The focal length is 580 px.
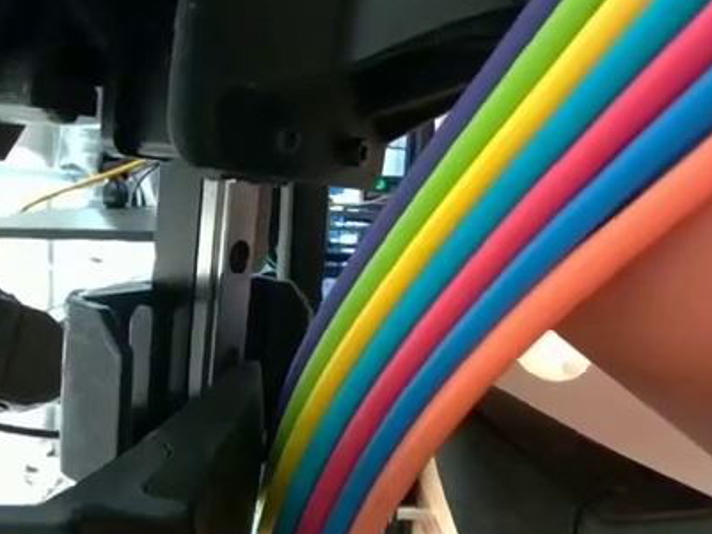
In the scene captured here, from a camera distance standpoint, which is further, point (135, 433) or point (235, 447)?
point (135, 433)

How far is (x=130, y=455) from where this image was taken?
0.064 m

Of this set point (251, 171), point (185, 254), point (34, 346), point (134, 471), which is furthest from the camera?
point (34, 346)

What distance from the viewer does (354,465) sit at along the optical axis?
0.250 feet

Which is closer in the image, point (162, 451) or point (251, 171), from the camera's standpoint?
point (162, 451)

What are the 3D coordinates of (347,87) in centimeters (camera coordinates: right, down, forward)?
(-0.2, -2.9, 9.4)

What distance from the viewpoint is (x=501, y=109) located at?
0.205 feet

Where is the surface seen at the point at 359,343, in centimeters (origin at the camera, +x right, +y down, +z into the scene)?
(0.0, 1.0, 7.3)

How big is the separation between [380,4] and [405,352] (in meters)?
0.051

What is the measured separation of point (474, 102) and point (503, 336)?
0.086 ft

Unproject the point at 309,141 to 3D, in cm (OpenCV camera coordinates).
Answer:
(-0.8, -2.0, 9.2)

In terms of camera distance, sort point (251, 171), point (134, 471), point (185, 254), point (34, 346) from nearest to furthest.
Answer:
point (134, 471)
point (251, 171)
point (185, 254)
point (34, 346)

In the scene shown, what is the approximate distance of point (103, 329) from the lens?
0.102m

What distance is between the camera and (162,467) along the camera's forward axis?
6.2 centimetres

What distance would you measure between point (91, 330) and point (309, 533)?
0.055 meters

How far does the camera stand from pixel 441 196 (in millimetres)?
66

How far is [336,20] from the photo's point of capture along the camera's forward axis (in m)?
0.086

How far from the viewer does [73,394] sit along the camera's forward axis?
105 mm

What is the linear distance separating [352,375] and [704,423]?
0.145 ft

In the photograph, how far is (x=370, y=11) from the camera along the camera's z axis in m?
0.085

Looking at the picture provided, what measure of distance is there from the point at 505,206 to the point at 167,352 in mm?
75

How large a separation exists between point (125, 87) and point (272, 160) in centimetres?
3.4

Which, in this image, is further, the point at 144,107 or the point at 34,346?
the point at 34,346
